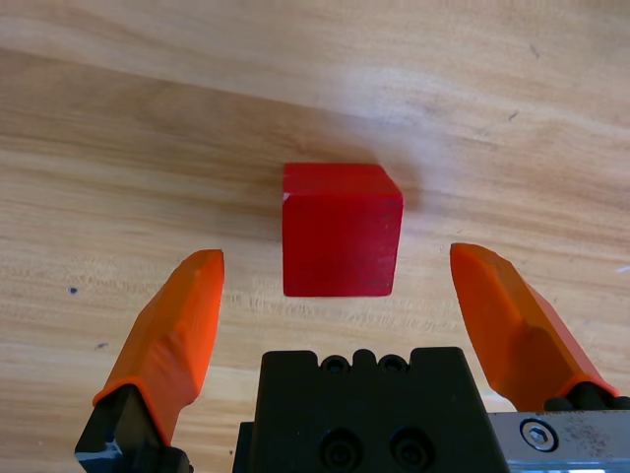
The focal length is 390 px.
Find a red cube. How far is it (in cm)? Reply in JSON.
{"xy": [342, 209], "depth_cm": 12.5}
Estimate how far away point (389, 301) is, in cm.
19.3
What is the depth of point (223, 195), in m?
0.165
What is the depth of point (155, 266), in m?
0.178
